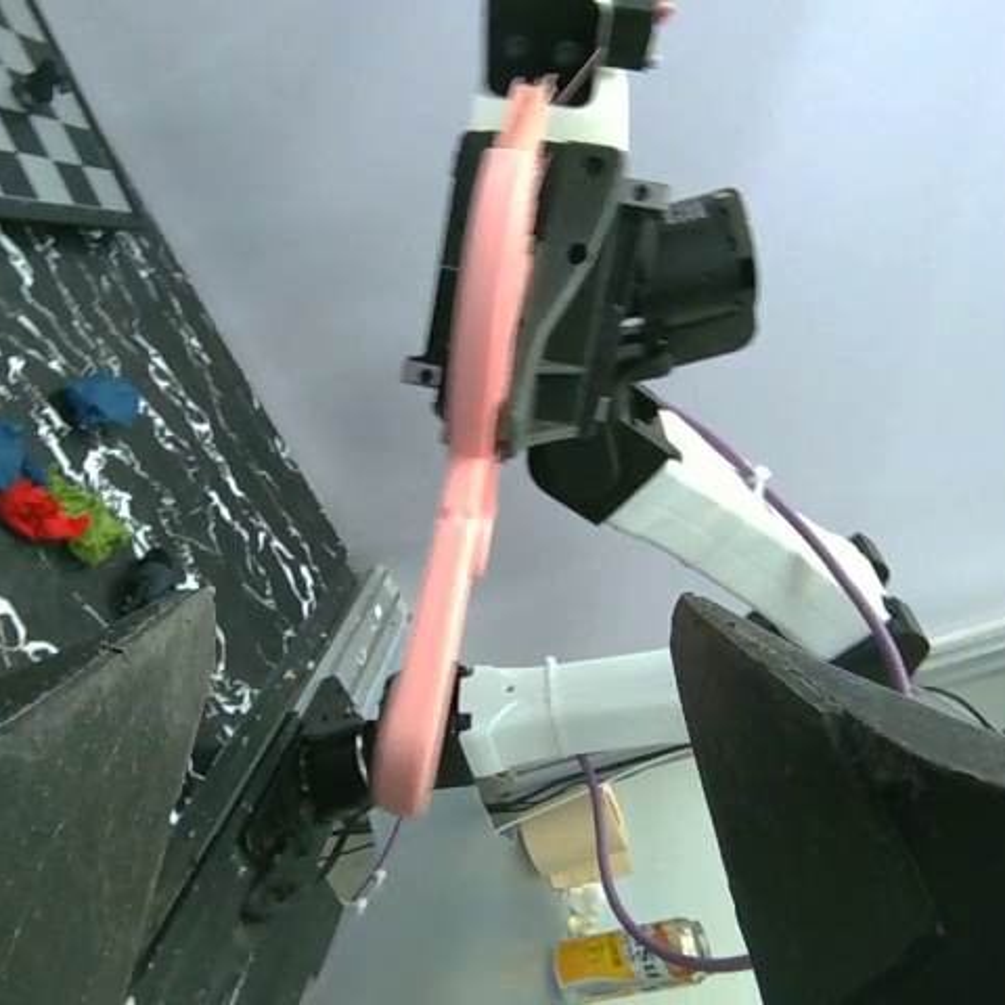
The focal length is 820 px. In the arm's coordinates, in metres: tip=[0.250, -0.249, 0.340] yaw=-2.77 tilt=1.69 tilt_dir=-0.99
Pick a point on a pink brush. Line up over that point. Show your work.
Pink brush: pixel (493, 277)
Where the gripper would land: left of the picture
Error right in the picture ≈ -0.009 m (measured in the arm's xy plane; from this camera angle, the point appears right of the landing spot)
Error up in the picture ≈ 0.116 m
Picture right, in the arm's axes = (cos(yaw), sin(yaw)) = (cos(-2.77), sin(-2.77)) = (-0.932, -0.363)
Picture up, in the arm's axes = (-sin(yaw), cos(yaw)) = (0.363, -0.932)
Move = error right × picture right + error up × picture up = -0.009 × (-0.932, -0.363) + 0.116 × (0.363, -0.932) = (0.050, -0.105) m
New position = tip + move = (0.250, -0.249) + (0.050, -0.105) = (0.300, -0.354) m
Length of the move = √(0.050² + (-0.105)²) = 0.116 m
Lined up to begin with (within 0.02 m)? 0.116 ≥ 0.02, so no
